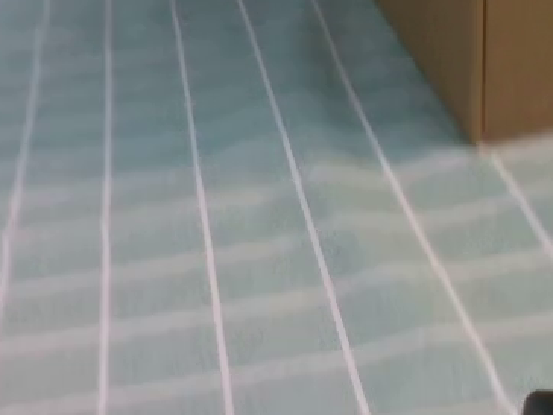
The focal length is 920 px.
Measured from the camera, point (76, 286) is 397 mm away.
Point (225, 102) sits 524 mm from the camera.
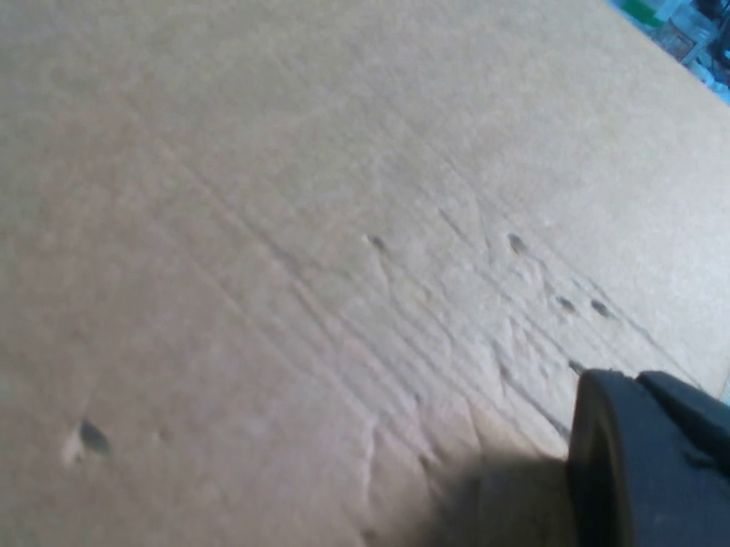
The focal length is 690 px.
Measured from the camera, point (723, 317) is 171 mm away.
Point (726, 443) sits 89 mm from the camera.
